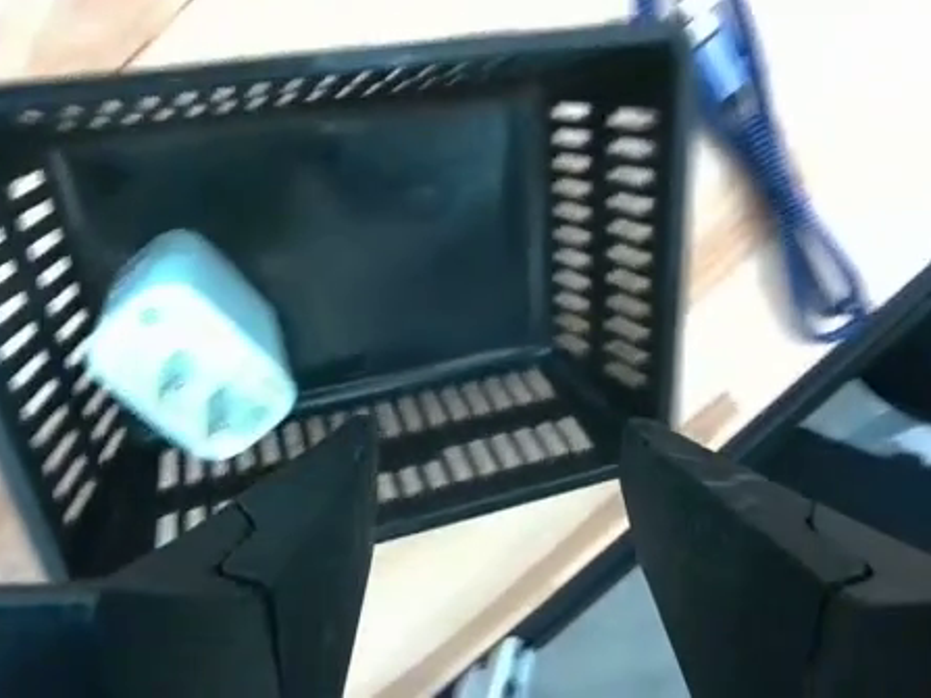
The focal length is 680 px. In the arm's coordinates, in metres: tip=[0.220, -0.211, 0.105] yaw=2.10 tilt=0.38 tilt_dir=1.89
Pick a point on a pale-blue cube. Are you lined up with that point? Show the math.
Pale-blue cube: pixel (190, 344)
Spot straight below the gripper: (359, 270)
Gap right in the picture ≈ -0.045 m
Gap up in the picture ≈ 0.003 m
Picture right, in the arm's axes = (cos(yaw), sin(yaw)) = (cos(2.10), sin(2.10)) = (-0.505, 0.863)
Picture up, in the arm's axes = (-sin(yaw), cos(yaw)) = (-0.863, -0.505)
Move = gap right × picture right + gap up × picture up = -0.045 × (-0.505, 0.863) + 0.003 × (-0.863, -0.505) = (0.020, -0.040) m
New position = tip + move = (0.220, -0.211) + (0.020, -0.040) = (0.240, -0.251) m
Length of the move = √(0.020² + (-0.040)²) = 0.045 m
Lined up (within 0.02 m)? 0.045 ≥ 0.02, so no
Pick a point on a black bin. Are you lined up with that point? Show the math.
Black bin: pixel (613, 221)
Spot straight below the gripper: (359, 270)
Gap right in the picture ≈ 0.057 m
Gap up in the picture ≈ 0.016 m
Picture right, in the arm's axes = (cos(yaw), sin(yaw)) = (cos(2.10), sin(2.10)) = (-0.505, 0.863)
Picture up, in the arm's axes = (-sin(yaw), cos(yaw)) = (-0.863, -0.505)
Move = gap right × picture right + gap up × picture up = 0.057 × (-0.505, 0.863) + 0.016 × (-0.863, -0.505) = (-0.043, 0.041) m
New position = tip + move = (0.220, -0.211) + (-0.043, 0.041) = (0.177, -0.170) m
Length of the move = √((-0.043)² + 0.041²) = 0.059 m
Lined up (within 0.02 m)? 0.059 ≥ 0.02, so no
